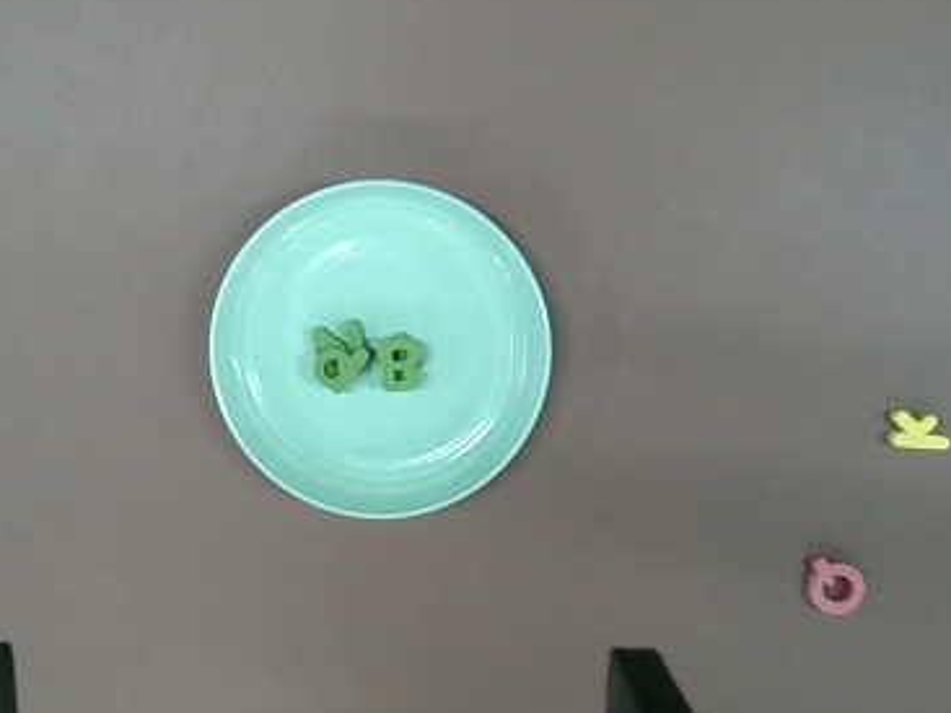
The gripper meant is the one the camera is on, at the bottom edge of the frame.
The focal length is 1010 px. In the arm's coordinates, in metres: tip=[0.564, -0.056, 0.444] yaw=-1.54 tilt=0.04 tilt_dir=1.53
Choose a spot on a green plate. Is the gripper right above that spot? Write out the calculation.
Green plate: pixel (392, 255)
Going straight down, the gripper lands at: (388, 368)
Error right in the picture ≈ 0.003 m
Error up in the picture ≈ 0.066 m
Picture right, in the arm's axes = (cos(yaw), sin(yaw)) = (cos(-1.54), sin(-1.54)) = (0.031, -1.000)
Picture up, in the arm's axes = (-sin(yaw), cos(yaw)) = (1.000, 0.031)
Move = error right × picture right + error up × picture up = 0.003 × (0.031, -1.000) + 0.066 × (1.000, 0.031) = (0.066, -0.001) m
Target = tip + move = (0.564, -0.056) + (0.066, -0.001) = (0.630, -0.057) m
Length of the move = √(0.066² + (-0.001)²) = 0.066 m
Lined up (within 0.02 m)? 0.066 ≥ 0.02, so no
